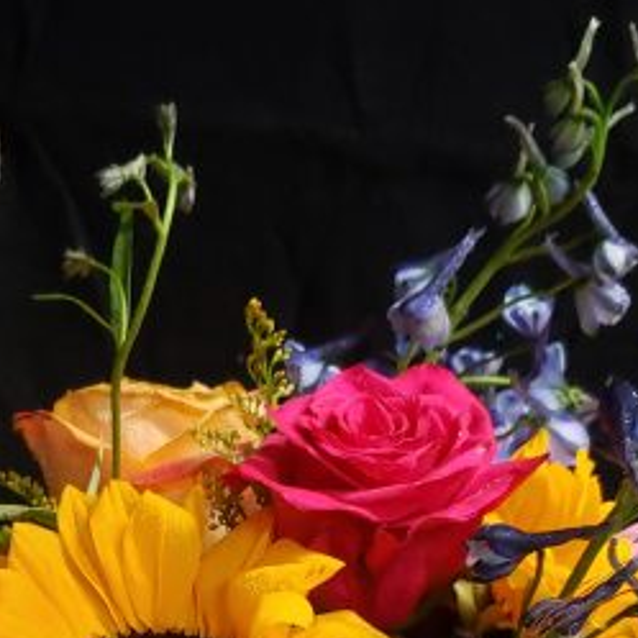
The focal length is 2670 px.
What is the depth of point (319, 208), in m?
0.968
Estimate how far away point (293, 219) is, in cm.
97.0
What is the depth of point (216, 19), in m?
0.939
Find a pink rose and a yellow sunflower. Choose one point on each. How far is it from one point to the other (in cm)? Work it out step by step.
Pink rose: at (385, 482), depth: about 66.4 cm
Yellow sunflower: at (149, 631), depth: about 69.3 cm
Offset across the image: about 6.9 cm
Depth offset = 69.3 - 66.4 = 2.9 cm
Total distance = sqrt(offset across the image^2 + depth offset^2) = sqrt(6.9^2 + 2.9^2) = 7.5 cm
